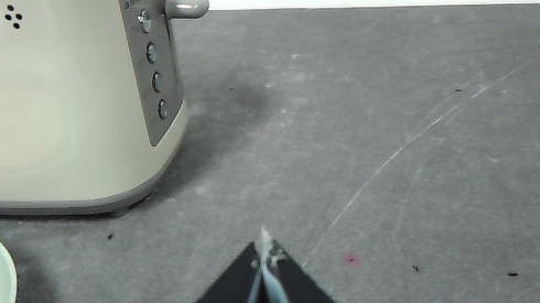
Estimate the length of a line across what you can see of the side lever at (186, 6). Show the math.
Actual size ≈ 3.1 cm
Edges: (164, 6), (209, 6)
Size in pixels = 209 − 164 = 45 px
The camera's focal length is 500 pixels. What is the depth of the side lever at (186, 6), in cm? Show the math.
Distance = focal length × actual size / size in pixels = 500 × 3.1 / 45 = 34.4 cm
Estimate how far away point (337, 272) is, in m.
0.293
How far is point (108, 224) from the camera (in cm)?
34.4
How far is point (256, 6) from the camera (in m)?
0.758
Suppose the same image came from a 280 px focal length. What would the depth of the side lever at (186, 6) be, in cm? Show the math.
Distance = focal length × actual size / size in pixels = 280 × 3.1 / 45 = 19.3 cm
